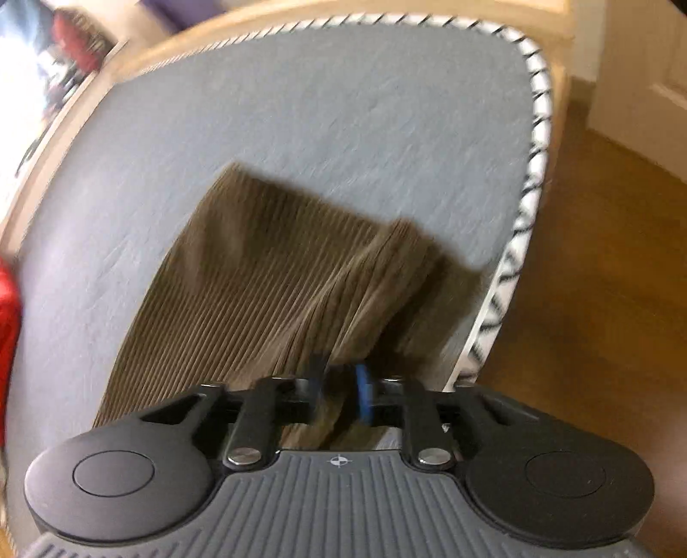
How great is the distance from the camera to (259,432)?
0.067 meters

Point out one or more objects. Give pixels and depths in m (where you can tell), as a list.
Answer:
- wooden floor (601,301)
- pants (258,292): 0.234 m

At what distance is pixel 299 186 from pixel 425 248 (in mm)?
143

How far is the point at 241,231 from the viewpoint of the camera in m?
0.247

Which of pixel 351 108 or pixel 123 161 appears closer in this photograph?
pixel 351 108

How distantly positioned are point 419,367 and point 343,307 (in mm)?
50

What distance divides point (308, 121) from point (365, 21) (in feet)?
0.683

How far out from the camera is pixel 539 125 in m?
0.197

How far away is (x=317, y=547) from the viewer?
0.037 meters

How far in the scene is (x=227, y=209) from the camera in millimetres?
253

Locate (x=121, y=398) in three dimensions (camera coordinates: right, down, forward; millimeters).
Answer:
(-208, 95, 231)

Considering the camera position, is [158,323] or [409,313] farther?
[158,323]

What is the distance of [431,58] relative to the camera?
25.7 cm

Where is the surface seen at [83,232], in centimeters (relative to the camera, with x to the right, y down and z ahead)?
(-53.4, -12.7, 47.4)

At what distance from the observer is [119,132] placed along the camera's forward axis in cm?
57.7

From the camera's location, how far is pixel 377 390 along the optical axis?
9.9cm

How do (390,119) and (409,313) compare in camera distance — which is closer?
(409,313)

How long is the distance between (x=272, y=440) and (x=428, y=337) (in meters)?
0.115
